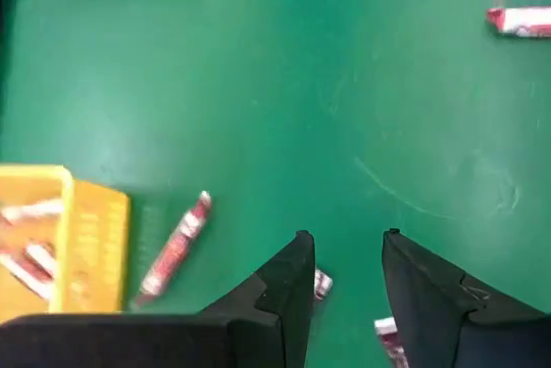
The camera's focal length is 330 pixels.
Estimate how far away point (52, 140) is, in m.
0.273
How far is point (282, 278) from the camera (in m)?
0.072
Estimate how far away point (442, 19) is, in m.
0.197
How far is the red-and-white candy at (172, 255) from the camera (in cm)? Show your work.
Real size ≈ 9.4 cm
Edge pixels: (140, 305), (210, 196)
Apparent size = sqrt((210 - 140)^2 + (305 - 196)^2) = 130 px
Distance from the camera = focal length * real size / apparent size = 330 * 9.4 / 130 = 23.9 cm
